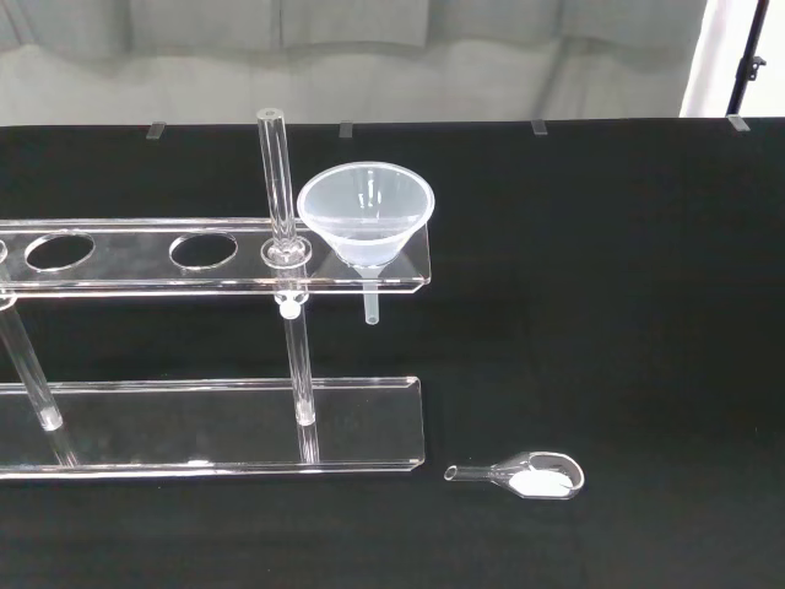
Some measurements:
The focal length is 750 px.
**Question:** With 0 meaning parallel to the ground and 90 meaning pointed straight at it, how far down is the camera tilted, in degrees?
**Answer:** 40

